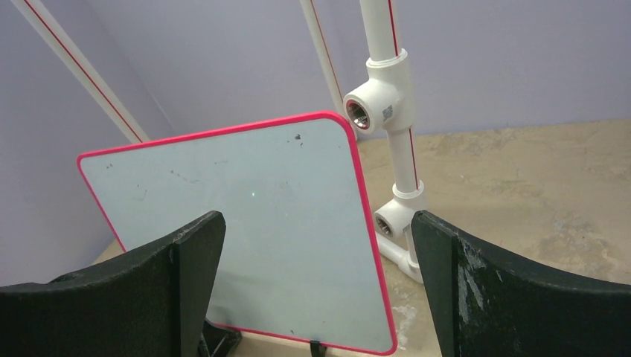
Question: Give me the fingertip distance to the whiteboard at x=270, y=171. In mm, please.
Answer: 182

